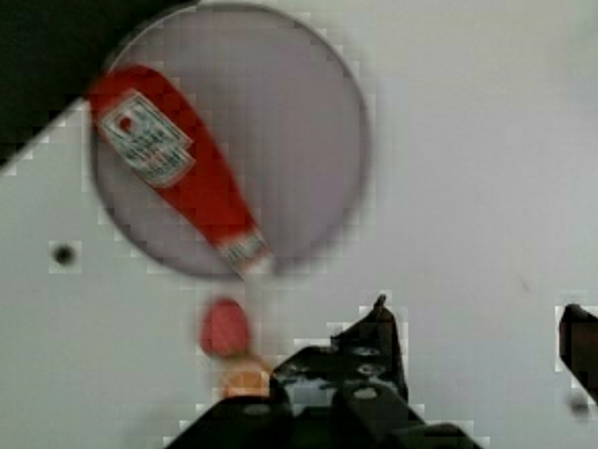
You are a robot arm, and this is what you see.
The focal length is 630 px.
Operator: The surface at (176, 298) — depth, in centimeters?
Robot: 46.2 cm.
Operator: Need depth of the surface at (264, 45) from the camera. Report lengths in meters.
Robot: 0.443 m.
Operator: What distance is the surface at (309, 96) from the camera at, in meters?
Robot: 0.443 m.
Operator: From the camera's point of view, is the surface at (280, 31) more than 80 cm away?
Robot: No.
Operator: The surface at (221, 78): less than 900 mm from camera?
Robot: Yes.
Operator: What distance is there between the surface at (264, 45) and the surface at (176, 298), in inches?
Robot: 7.5 in.
